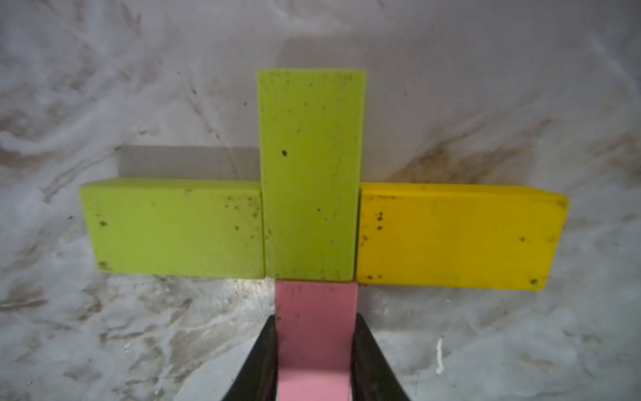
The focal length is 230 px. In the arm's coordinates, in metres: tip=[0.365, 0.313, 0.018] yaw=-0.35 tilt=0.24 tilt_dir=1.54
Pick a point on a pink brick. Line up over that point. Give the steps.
Pink brick: at (314, 347)
Where the gripper would land: (317, 326)
Offset right in the picture ≈ 0.000 m
Offset up in the picture ≈ 0.003 m
Picture right, in the arm's axes = (cos(yaw), sin(yaw)) = (cos(-0.35), sin(-0.35)) = (0.939, -0.343)
Picture up, in the arm's axes = (-sin(yaw), cos(yaw)) = (0.343, 0.939)
Move = offset right × picture right + offset up × picture up = 0.000 × (0.939, -0.343) + 0.003 × (0.343, 0.939) = (0.001, 0.003) m
Target = tip + move = (0.365, 0.313) + (0.001, 0.003) = (0.366, 0.316) m
Length of the move = √(0.001² + 0.003²) = 0.003 m
Already lined up (within 0.02 m)? 0.003 < 0.02, so yes
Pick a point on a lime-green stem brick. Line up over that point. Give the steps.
Lime-green stem brick: at (310, 173)
Where the gripper would land: (317, 326)
Offset right in the picture ≈ -0.001 m
Offset up in the picture ≈ 0.062 m
Picture right, in the arm's axes = (cos(yaw), sin(yaw)) = (cos(-0.35), sin(-0.35)) = (0.939, -0.343)
Picture up, in the arm's axes = (-sin(yaw), cos(yaw)) = (0.343, 0.939)
Move = offset right × picture right + offset up × picture up = -0.001 × (0.939, -0.343) + 0.062 × (0.343, 0.939) = (0.020, 0.059) m
Target = tip + move = (0.365, 0.313) + (0.020, 0.059) = (0.385, 0.372) m
Length of the move = √(0.020² + 0.059²) = 0.062 m
Already lined up (within 0.02 m)? 0.062 ≥ 0.02, so no
